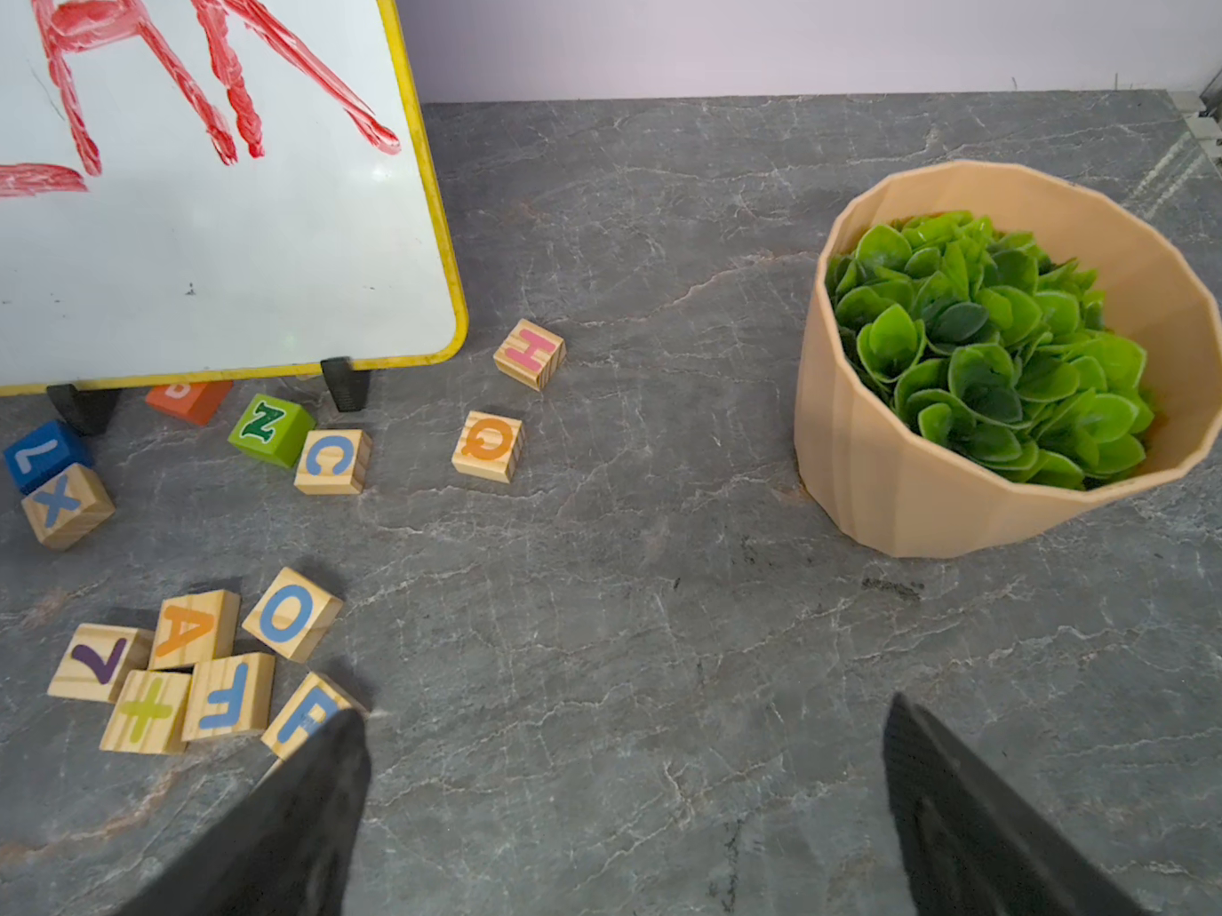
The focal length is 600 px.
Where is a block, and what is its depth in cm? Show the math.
Location: (291, 621)
Edges: (264, 595), (322, 636)
Size in the image = √((322 - 264)² + (636 - 595)²) = 71 px
Real size ≈ 3.4 cm
Depth = focal length × real size / size in the image = 600 × 3.4 / 71 = 28.7 cm
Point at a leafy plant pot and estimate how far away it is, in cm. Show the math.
Location: (918, 502)
Edges: (954, 162), (1043, 530)
Size in the image = √((1043 - 954)² + (530 - 162)²) = 379 px
Real size ≈ 14.0 cm
Depth = focal length × real size / size in the image = 600 × 14.0 / 379 = 22.2 cm
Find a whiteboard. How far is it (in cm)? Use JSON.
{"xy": [47, 95], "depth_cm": 25.6}
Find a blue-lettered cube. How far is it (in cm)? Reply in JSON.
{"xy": [53, 447], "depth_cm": 32.4}
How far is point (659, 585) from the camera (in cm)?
29.1
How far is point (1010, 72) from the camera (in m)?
0.47
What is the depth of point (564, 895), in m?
0.24
